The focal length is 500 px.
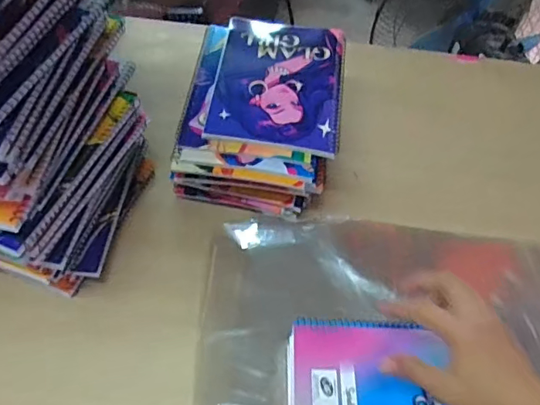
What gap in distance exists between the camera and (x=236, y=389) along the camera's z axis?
511 mm

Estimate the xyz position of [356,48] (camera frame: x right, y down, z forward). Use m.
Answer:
(0.142, -0.253, 0.817)

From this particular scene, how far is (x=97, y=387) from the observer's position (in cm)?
51.0

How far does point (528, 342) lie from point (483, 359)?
0.23 metres

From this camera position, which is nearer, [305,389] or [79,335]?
[305,389]

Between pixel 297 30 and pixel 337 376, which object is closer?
pixel 337 376

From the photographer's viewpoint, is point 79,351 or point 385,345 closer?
point 385,345

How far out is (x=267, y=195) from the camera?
1.983ft

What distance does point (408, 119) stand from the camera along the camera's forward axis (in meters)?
0.83

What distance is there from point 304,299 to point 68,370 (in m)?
0.26

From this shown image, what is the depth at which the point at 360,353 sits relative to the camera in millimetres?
475

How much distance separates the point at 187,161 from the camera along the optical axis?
1.793 feet

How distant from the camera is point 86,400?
502mm

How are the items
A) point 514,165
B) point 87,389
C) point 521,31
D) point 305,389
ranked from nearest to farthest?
point 305,389 → point 87,389 → point 514,165 → point 521,31

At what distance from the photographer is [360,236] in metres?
0.61

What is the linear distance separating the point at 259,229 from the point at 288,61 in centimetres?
21.1

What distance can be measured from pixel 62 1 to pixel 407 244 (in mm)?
433

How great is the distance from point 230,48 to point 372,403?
0.44 m

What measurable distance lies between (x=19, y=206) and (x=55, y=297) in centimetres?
18.1

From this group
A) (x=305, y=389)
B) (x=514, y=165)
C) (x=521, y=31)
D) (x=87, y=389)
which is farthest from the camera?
(x=521, y=31)

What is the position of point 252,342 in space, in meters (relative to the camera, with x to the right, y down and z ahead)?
(-0.019, 0.151, 0.539)

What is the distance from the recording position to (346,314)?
0.56m

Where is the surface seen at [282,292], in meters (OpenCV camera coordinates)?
(0.014, 0.105, 0.578)
